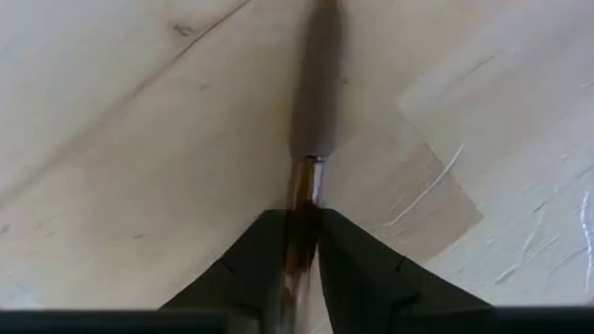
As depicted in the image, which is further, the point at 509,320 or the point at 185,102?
the point at 185,102

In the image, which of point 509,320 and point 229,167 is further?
point 229,167

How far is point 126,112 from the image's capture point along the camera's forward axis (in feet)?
0.328

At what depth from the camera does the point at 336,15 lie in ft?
0.326

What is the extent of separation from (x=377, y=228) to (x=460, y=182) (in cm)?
2.7

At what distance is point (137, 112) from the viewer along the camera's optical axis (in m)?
0.100

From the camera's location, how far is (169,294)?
0.110 meters

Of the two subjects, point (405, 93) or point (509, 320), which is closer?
point (509, 320)

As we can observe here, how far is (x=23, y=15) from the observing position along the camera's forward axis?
0.093m

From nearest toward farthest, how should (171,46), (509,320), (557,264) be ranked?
(509,320)
(171,46)
(557,264)

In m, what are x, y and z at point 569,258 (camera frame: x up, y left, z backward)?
(-0.027, -0.081, -0.121)

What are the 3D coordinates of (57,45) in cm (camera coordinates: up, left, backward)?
(3.1, 6.2, -9.5)

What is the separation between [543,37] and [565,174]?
0.039 meters

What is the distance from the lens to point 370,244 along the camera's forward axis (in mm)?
85

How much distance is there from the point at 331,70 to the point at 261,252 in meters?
0.048

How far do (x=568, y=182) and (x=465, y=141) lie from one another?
34mm

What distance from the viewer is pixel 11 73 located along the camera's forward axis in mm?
96

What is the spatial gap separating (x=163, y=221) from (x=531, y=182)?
10.4 centimetres

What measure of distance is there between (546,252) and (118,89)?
0.428ft

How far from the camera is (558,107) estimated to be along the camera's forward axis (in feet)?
0.365

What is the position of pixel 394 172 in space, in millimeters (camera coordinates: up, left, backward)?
(-1, -27, -110)

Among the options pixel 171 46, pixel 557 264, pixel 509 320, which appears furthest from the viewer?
pixel 557 264

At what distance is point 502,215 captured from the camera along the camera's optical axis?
116mm
